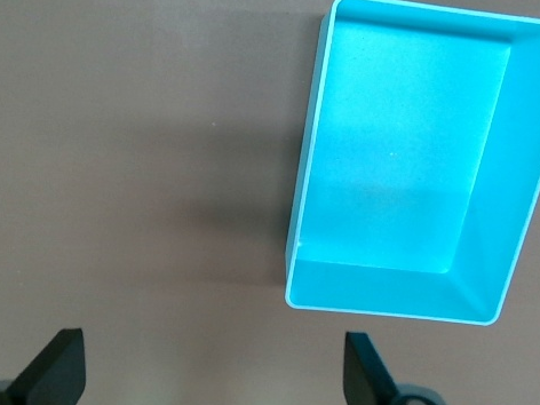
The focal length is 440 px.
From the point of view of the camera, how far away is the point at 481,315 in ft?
1.689

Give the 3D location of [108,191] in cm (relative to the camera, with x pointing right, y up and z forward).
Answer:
(-19.9, 1.3, 53.3)

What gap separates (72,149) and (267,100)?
23.8 centimetres

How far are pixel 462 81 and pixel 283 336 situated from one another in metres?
0.396

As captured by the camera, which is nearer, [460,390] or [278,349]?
[278,349]

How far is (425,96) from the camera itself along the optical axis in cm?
52.0

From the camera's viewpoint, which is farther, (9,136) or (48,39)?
(9,136)

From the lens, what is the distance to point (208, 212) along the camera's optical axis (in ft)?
1.804

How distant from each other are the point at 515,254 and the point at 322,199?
0.216 m

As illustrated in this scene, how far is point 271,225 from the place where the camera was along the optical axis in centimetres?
56.1

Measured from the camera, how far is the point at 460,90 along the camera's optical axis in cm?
52.0

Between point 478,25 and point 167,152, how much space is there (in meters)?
0.360

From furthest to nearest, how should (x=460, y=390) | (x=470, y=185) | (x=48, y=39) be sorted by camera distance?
1. (x=460, y=390)
2. (x=470, y=185)
3. (x=48, y=39)

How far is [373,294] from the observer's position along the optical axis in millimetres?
528

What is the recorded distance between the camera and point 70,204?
1.756 feet

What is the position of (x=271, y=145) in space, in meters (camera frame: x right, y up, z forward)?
(0.001, 0.068, 0.527)

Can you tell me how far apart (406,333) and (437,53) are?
370 millimetres

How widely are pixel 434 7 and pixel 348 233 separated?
0.283m

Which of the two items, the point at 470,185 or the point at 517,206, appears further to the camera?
the point at 470,185

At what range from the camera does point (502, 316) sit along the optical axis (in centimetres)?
62.6

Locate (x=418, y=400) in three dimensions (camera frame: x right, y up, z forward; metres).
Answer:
(0.035, -0.048, 0.110)

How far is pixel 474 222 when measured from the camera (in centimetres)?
55.4

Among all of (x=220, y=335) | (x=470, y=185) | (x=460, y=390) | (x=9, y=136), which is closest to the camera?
(x=9, y=136)
